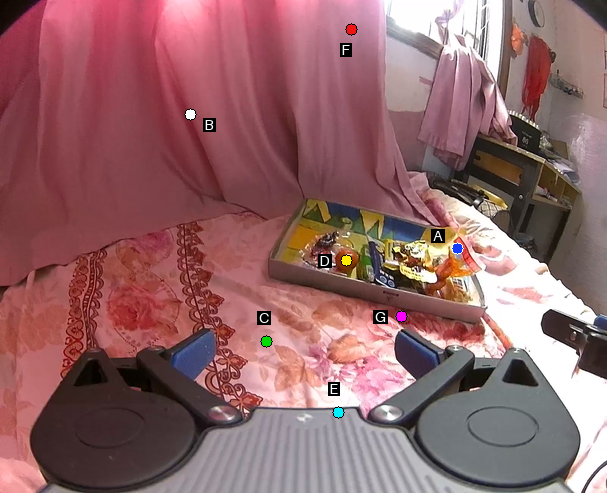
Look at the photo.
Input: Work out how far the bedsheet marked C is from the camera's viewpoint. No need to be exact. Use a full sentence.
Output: From where the picture was taken, the bedsheet marked C is about 312 mm away.
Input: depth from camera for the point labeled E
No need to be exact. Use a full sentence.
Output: The camera's distance to the point labeled E comes out to 62 mm.
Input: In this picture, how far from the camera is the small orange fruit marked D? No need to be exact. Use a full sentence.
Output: The small orange fruit marked D sits 424 mm from the camera.
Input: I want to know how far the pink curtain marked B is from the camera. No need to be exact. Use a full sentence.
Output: The image puts the pink curtain marked B at a depth of 467 mm.
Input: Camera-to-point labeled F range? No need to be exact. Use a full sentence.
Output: In this image, the depth of the point labeled F is roughly 485 mm.
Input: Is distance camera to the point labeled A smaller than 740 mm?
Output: yes
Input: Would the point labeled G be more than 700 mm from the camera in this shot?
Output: no
